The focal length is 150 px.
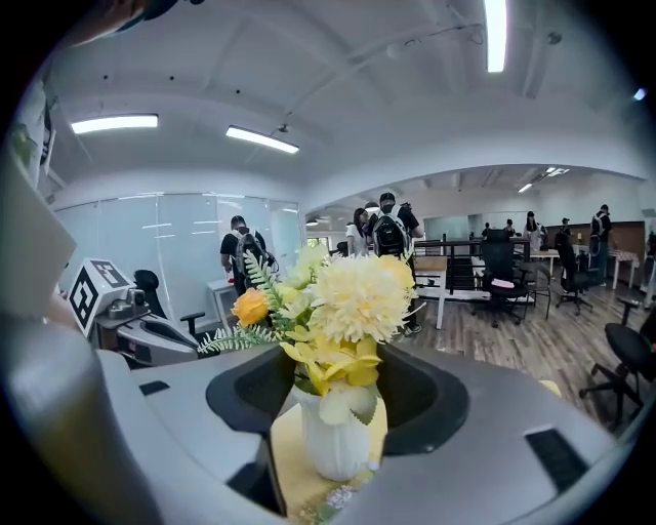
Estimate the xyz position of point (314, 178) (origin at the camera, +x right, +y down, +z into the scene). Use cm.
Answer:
(-48.5, -245.5, 408.2)

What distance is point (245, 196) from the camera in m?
3.170

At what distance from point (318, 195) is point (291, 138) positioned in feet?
5.275

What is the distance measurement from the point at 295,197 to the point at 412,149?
3.163 meters

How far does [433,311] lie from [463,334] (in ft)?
2.431

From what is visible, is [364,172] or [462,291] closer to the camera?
[462,291]

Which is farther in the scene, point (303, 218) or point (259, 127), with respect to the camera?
point (303, 218)

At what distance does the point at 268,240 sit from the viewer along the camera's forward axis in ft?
11.961

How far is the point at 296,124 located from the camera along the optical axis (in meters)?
2.651

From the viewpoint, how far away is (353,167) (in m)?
3.314

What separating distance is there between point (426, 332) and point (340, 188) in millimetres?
3509

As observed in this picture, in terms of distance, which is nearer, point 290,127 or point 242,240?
point 242,240

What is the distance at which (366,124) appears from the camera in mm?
2801

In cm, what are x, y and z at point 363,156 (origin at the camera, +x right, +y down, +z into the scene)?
(73.3, -248.5, 309.3)

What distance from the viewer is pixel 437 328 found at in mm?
1692

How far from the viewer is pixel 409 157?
2.521m

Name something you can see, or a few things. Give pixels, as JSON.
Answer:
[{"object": "flowers", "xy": [354, 297]}, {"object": "vase", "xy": [334, 446]}]

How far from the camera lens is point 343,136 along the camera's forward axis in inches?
127.45
